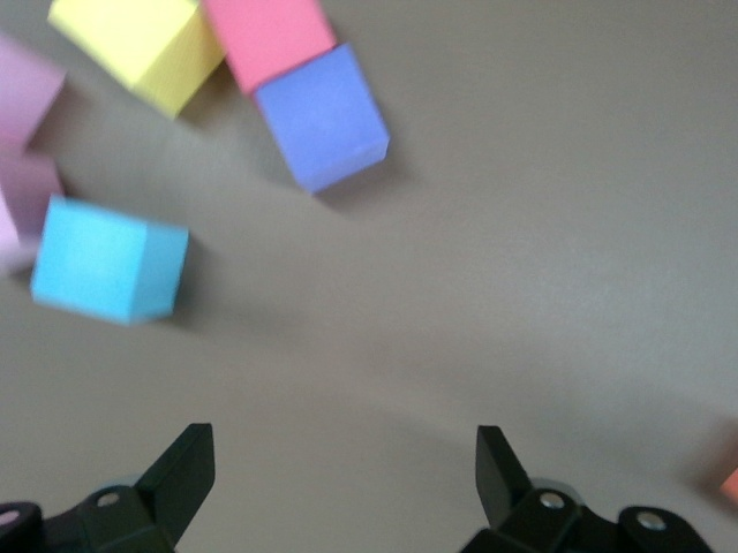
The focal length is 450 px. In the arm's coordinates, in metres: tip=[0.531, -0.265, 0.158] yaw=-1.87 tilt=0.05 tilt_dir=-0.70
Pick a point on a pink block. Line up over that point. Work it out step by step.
Pink block: pixel (270, 37)
Where the gripper would land: (354, 357)
Offset right in the picture ≈ -0.043 m
Offset up in the picture ≈ 0.200 m
Picture right, in the arm's axes = (cos(yaw), sin(yaw)) = (cos(-1.87), sin(-1.87)) = (-0.295, -0.956)
Picture up, in the arm's axes = (-sin(yaw), cos(yaw)) = (0.956, -0.295)
Move = offset right × picture right + offset up × picture up = -0.043 × (-0.295, -0.956) + 0.200 × (0.956, -0.295) = (0.204, -0.018) m
Goal = tip + move = (0.531, -0.265) + (0.204, -0.018) = (0.735, -0.283) m
Length of the move = √(0.204² + (-0.018)²) = 0.205 m
Lined up already (within 0.02 m)? 0.205 ≥ 0.02, so no
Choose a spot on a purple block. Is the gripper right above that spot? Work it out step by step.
Purple block: pixel (29, 179)
Where the gripper would land: (354, 357)
Offset right in the picture ≈ -0.209 m
Offset up in the picture ≈ 0.128 m
Picture right, in the arm's axes = (cos(yaw), sin(yaw)) = (cos(-1.87), sin(-1.87)) = (-0.295, -0.956)
Picture up, in the arm's axes = (-sin(yaw), cos(yaw)) = (0.956, -0.295)
Move = offset right × picture right + offset up × picture up = -0.209 × (-0.295, -0.956) + 0.128 × (0.956, -0.295) = (0.184, 0.162) m
Goal = tip + move = (0.531, -0.265) + (0.184, 0.162) = (0.715, -0.103) m
Length of the move = √(0.184² + 0.162²) = 0.245 m
Lined up (within 0.02 m)? 0.245 ≥ 0.02, so no
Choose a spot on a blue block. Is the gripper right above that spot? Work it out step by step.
Blue block: pixel (324, 118)
Where the gripper would land: (354, 357)
Offset right in the picture ≈ -0.013 m
Offset up in the picture ≈ 0.154 m
Picture right, in the arm's axes = (cos(yaw), sin(yaw)) = (cos(-1.87), sin(-1.87)) = (-0.295, -0.956)
Picture up, in the arm's axes = (-sin(yaw), cos(yaw)) = (0.956, -0.295)
Move = offset right × picture right + offset up × picture up = -0.013 × (-0.295, -0.956) + 0.154 × (0.956, -0.295) = (0.151, -0.033) m
Goal = tip + move = (0.531, -0.265) + (0.151, -0.033) = (0.682, -0.298) m
Length of the move = √(0.151² + (-0.033)²) = 0.155 m
Lined up (within 0.02 m)? 0.155 ≥ 0.02, so no
